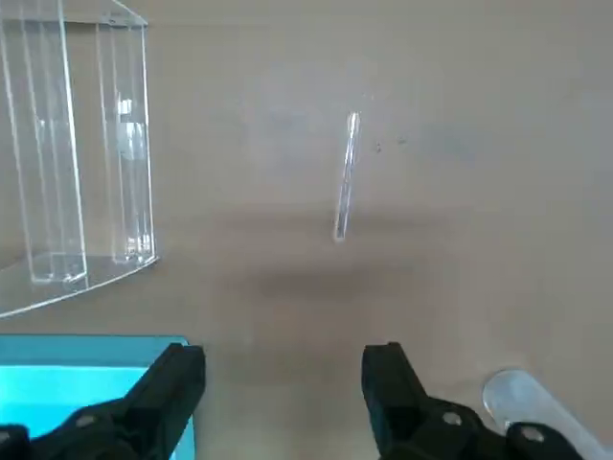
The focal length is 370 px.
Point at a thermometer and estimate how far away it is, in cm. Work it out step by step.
Location: (345, 176)
Edge pixels: (339, 242), (355, 112)
Size in pixels = sqrt((355 - 339)^2 + (242 - 112)^2) = 131 px
True size ≈ 17.7 cm
Depth = focal length * true size / size in pixels = 370 * 17.7 / 131 = 50.0 cm
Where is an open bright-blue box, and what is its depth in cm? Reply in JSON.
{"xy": [87, 384], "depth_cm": 56.7}
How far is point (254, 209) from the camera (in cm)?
51.5
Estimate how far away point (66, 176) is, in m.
0.502
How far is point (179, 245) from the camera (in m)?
0.525
